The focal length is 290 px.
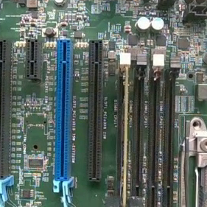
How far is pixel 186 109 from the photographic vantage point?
0.633 feet

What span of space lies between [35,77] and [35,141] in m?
0.043

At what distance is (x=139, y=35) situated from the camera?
0.195 m

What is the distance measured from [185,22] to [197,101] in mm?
54

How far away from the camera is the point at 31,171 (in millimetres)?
194

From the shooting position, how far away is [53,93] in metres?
0.196

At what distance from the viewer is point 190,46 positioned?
194 mm

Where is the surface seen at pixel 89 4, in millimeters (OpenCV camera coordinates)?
(-9, -67, 197)

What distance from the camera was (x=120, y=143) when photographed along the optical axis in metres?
0.191

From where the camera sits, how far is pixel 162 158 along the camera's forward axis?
19.1cm

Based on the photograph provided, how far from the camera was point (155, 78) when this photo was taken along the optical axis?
0.188 metres

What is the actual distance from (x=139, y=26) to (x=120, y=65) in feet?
0.103

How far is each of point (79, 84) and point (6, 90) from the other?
0.159 ft

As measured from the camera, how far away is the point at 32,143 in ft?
0.639

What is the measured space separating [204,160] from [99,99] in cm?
7.9

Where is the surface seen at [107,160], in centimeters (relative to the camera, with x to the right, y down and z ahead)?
(0.3, 3.8, 19.3)

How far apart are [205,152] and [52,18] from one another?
13.5cm

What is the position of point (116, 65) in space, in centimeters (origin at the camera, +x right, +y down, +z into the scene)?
(0.8, -2.5, 19.5)
